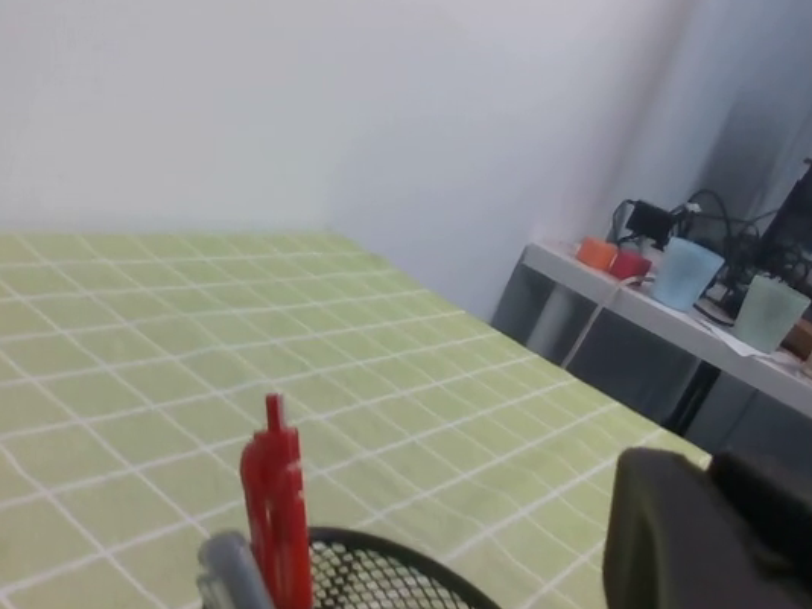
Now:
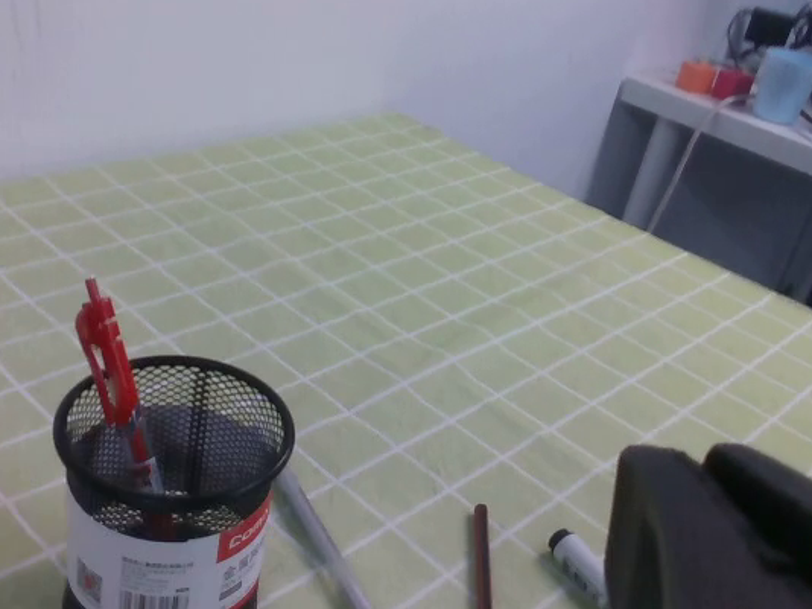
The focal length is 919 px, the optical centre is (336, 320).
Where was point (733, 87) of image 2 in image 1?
[633, 269]
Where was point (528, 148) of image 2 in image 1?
[440, 296]
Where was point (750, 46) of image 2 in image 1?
[629, 234]
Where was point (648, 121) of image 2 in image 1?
[545, 288]
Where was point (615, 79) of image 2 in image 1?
[519, 243]
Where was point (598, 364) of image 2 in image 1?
hidden
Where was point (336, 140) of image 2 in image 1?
[285, 253]
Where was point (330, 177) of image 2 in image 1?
[289, 291]
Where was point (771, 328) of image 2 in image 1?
hidden
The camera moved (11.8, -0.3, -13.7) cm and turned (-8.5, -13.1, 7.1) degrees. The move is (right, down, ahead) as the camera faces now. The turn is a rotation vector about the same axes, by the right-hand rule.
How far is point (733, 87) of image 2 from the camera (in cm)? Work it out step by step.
Match in image 1: (633, 269)
Lens distortion: small
With the camera's turn undone = (633, 269) rotated by (8.5, 13.1, -7.1) degrees = (880, 60)
Disparity in x = 880 − 733 = 147 px
Pixels from centre = 880 − 336 = 544 px
Depth = (focal length × move right − pixels from centre × move ahead) ÷ disparity = (919 × 11.8 − 544 × (-13.7)) ÷ 147 = (10844.2 − (-7452.8)) ÷ 147 = 18297 ÷ 147 = 124.5 cm
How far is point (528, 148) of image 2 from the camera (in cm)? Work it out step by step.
Match in image 1: (440, 296)
Lens distortion: small
With the camera's turn undone = (440, 296) rotated by (8.5, 13.1, -7.1) degrees = (653, 125)
Disparity in x = 653 − 528 = 125 px
Pixels from centre = 653 − 336 = 317 px
Depth = (focal length × move right − pixels from centre × move ahead) ÷ disparity = (919 × 11.8 − 317 × (-13.7)) ÷ 125 = (10844.2 − (-4342.9)) ÷ 125 = 15187.1 ÷ 125 = 121.5 cm
